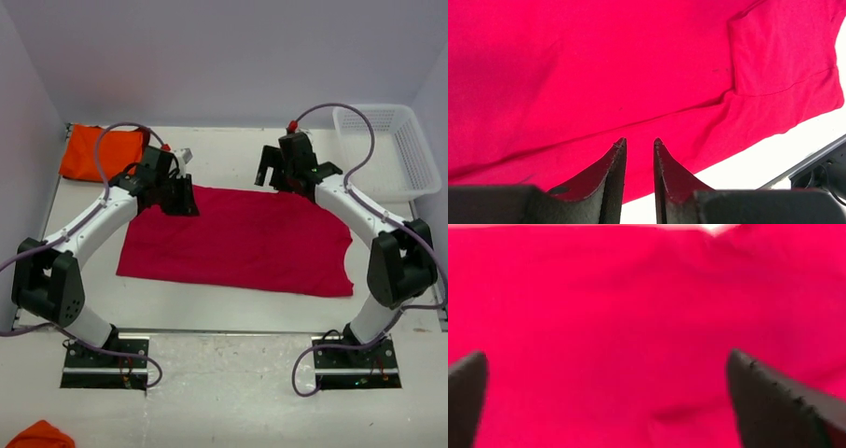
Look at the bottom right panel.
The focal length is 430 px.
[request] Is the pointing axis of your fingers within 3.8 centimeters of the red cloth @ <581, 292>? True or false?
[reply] false
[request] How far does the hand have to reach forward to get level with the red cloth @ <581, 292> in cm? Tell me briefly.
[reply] 10.5 centimeters in the pointing direction.
